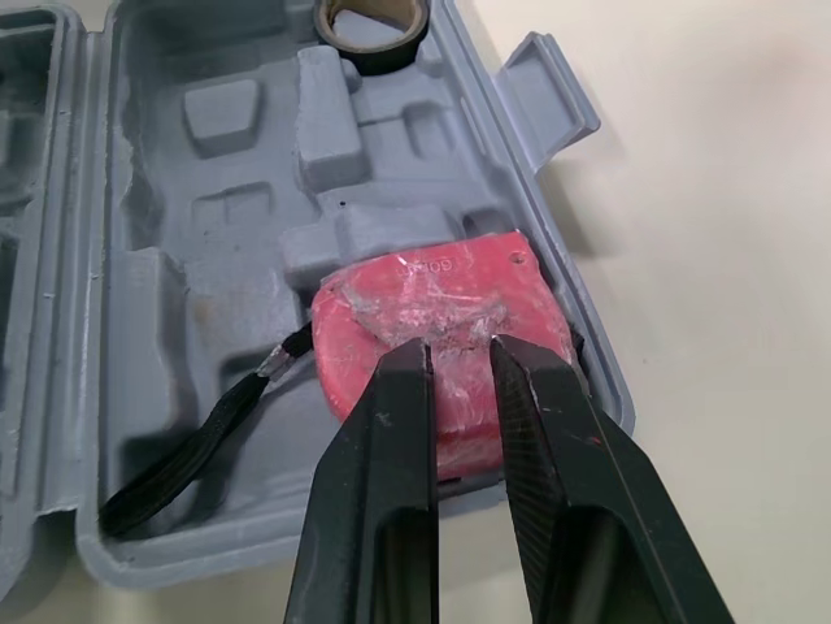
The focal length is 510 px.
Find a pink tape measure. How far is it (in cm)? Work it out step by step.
Pixel: (440, 306)
Opposite edges: (420, 249), (473, 474)
Size in the image = sqrt((473 - 420)^2 + (474 - 249)^2) = 231 px
Actual size: about 5.4 cm
Distance from the camera = focal length * actual size / size in the image = 510 * 5.4 / 231 = 11.9 cm
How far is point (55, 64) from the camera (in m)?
0.165
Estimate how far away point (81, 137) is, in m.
0.152
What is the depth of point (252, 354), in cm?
13.3
